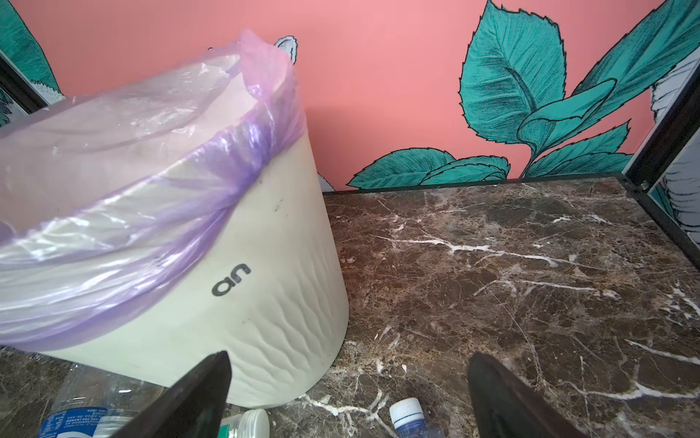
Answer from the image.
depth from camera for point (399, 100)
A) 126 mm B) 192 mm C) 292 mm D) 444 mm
D)

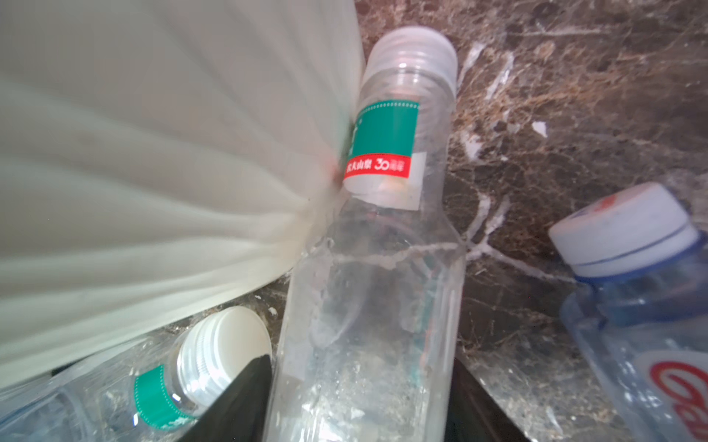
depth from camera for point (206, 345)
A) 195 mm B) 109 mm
B)

